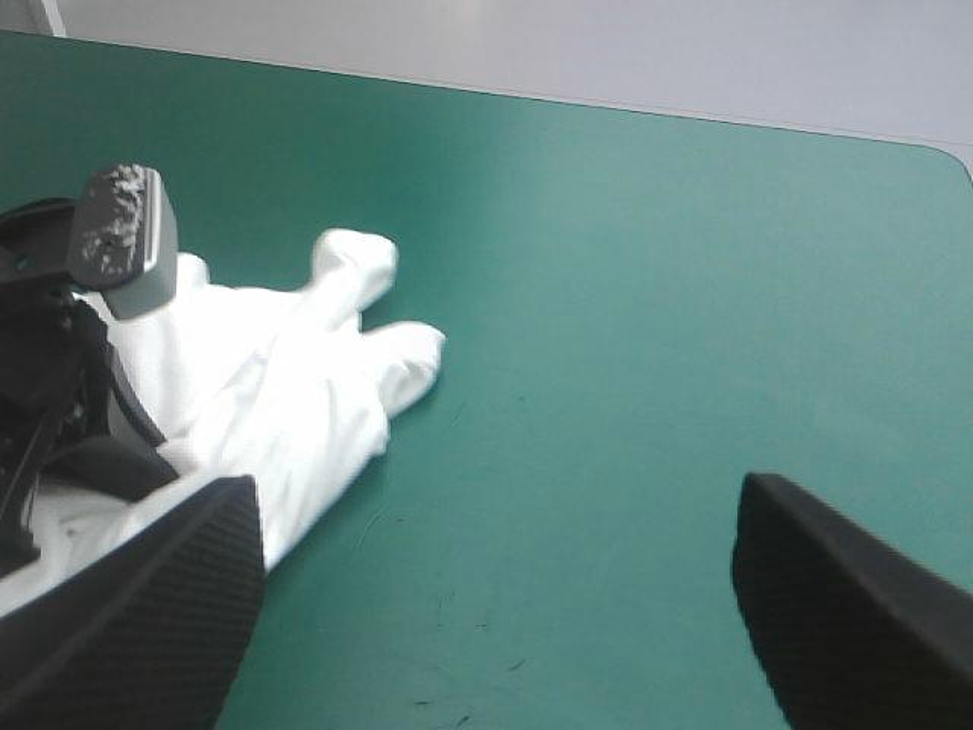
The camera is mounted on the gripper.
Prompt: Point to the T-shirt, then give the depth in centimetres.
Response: (x=298, y=387), 43cm

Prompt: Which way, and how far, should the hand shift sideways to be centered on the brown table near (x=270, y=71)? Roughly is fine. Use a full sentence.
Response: No brown table in view, so I can't say.

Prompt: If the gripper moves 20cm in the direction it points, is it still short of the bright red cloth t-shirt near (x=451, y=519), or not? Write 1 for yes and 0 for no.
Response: I don't see the bright red cloth t-shirt anywhere in the frame.

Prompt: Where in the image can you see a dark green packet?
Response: There isn't a dark green packet in this view.

